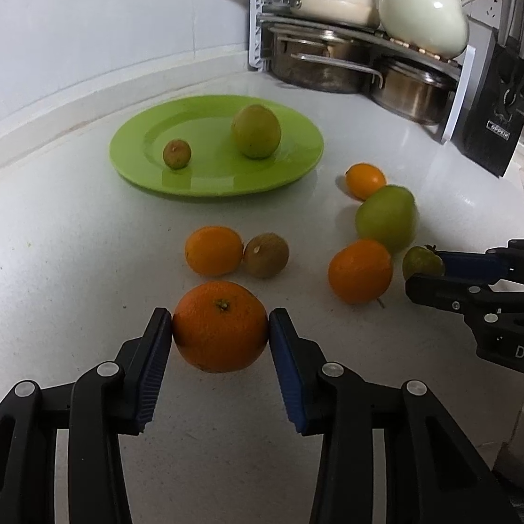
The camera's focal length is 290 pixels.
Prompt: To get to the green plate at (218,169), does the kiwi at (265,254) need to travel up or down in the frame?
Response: Up.

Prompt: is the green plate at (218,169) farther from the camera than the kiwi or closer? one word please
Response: Farther.

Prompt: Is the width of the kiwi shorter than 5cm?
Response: Yes.

